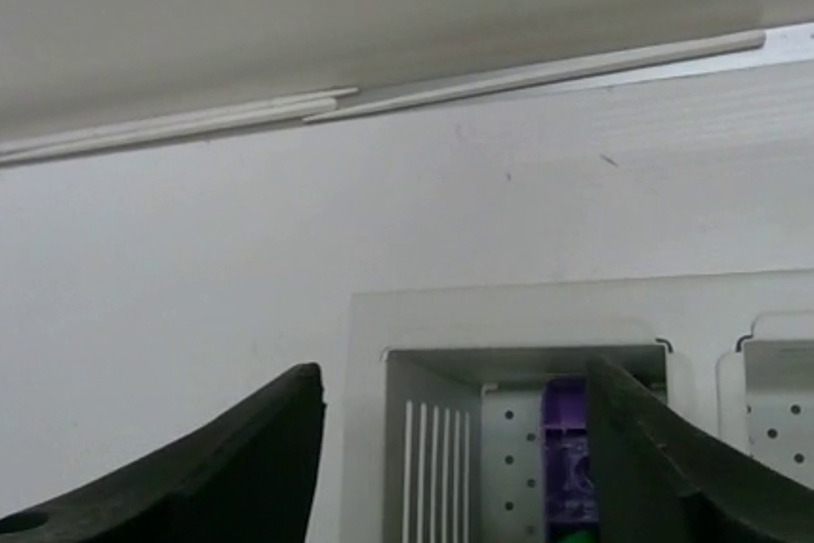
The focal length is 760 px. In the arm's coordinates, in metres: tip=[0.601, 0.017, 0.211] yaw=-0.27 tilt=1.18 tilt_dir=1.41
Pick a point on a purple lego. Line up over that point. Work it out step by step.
Purple lego: pixel (572, 511)
Spot straight below the gripper: (545, 426)
Gap right in the image ≈ 0.008 m
Gap up in the image ≈ -0.027 m
Image right, in the arm's axes = (cos(yaw), sin(yaw)) = (cos(-0.27), sin(-0.27)) = (0.964, -0.267)
Image up, in the arm's axes = (-sin(yaw), cos(yaw)) = (0.267, 0.964)
Move = gap right · image right + gap up · image up = 0.008 · (0.964, -0.267) + (-0.027) · (0.267, 0.964) = (0.001, -0.028) m
Goal = tip + move = (0.601, 0.017) + (0.001, -0.028) = (0.602, -0.011) m
Distance to move = √(0.001² + (-0.028)²) = 0.028 m
Lined up already (within 0.02 m)? 0.028 ≥ 0.02, so no
